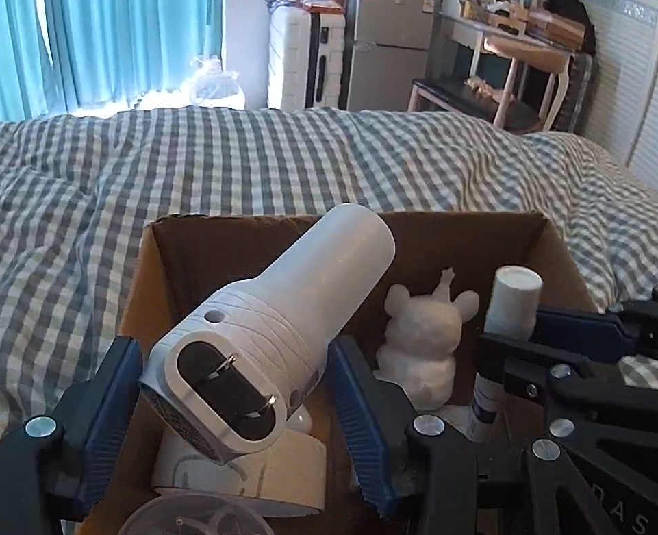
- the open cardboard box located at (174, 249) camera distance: 19.3 centimetres
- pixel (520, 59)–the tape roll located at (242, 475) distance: 151.6 centimetres
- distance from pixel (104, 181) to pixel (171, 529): 32.6 centimetres
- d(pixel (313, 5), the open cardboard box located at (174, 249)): 172.0 centimetres
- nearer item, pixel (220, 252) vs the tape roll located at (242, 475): The tape roll located at (242, 475)
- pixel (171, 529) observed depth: 12.3 centimetres
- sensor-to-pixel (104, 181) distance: 34.8 centimetres
